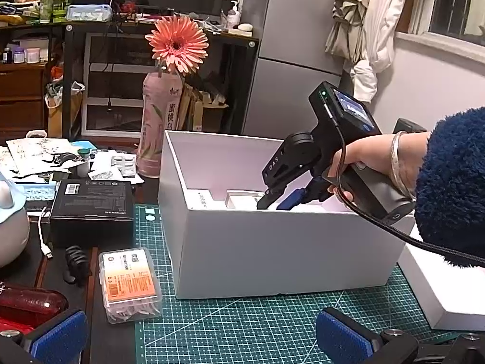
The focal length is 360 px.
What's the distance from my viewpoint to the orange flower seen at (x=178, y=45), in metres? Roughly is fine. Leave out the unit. 0.49
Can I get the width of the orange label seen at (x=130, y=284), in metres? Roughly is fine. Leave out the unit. 0.05
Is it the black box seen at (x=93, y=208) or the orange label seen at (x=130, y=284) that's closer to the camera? orange label
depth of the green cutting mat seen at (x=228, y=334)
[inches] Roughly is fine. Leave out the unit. 13
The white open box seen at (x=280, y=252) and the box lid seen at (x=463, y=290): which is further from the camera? box lid
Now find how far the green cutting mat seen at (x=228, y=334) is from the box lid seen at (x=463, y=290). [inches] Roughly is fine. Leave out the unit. 16
